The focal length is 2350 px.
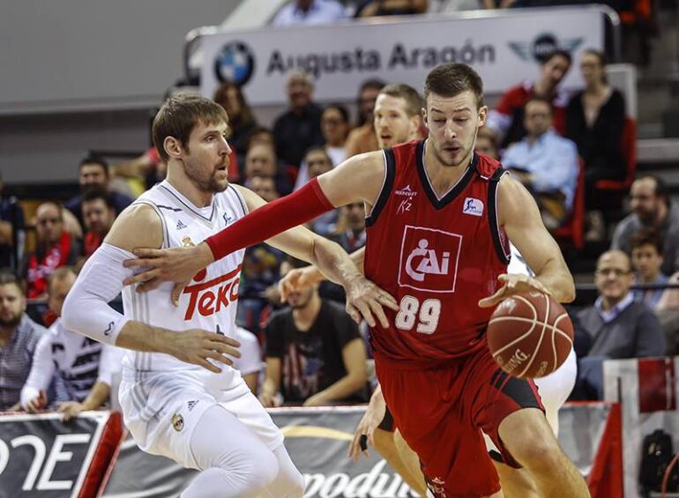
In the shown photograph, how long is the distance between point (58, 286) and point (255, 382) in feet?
5.45

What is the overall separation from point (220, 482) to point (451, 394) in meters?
1.35

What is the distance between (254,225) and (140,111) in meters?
20.4

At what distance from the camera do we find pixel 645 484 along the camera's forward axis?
552 inches

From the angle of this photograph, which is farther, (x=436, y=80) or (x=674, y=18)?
(x=674, y=18)

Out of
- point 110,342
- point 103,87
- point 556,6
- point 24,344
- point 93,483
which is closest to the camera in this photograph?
point 110,342

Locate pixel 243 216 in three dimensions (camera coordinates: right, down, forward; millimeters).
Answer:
(-440, -150, 10789)

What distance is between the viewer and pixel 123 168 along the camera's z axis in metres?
23.9

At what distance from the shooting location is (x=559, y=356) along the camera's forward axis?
9.23 metres

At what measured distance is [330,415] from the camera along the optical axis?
14812 millimetres

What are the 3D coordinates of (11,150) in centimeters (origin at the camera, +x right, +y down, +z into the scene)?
(-434, -131, 3114)

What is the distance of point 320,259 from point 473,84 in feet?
3.99

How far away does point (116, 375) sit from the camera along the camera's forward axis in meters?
15.0

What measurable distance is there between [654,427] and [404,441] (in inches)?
124

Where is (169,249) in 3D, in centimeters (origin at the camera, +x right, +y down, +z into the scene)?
(-73, 0, 1012)

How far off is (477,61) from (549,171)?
2637 mm

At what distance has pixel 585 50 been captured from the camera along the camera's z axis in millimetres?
21812

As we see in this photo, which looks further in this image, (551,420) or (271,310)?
(271,310)

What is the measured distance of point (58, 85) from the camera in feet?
103

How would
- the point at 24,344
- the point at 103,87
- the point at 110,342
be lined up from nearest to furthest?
the point at 110,342, the point at 24,344, the point at 103,87

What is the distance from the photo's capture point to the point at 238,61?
23.8 m

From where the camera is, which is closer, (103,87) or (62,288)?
(62,288)

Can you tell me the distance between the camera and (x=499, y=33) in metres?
22.4
